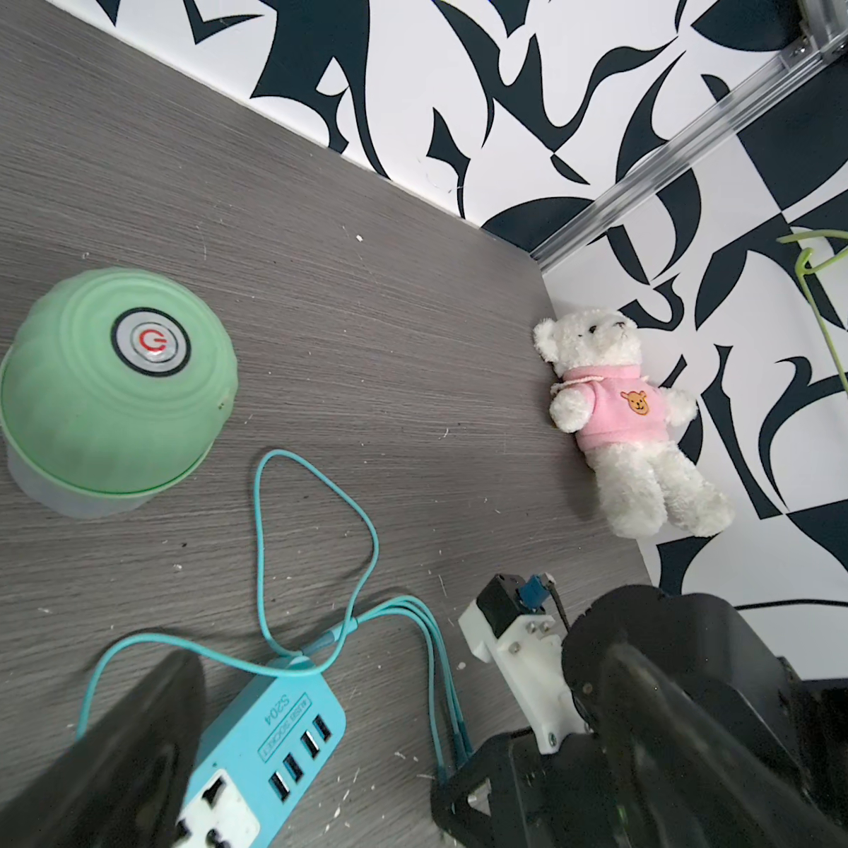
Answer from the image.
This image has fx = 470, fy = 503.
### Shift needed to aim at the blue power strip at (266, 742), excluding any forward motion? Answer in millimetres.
left by 64, then down by 159

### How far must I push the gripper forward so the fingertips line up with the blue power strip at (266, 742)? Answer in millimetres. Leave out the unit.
79

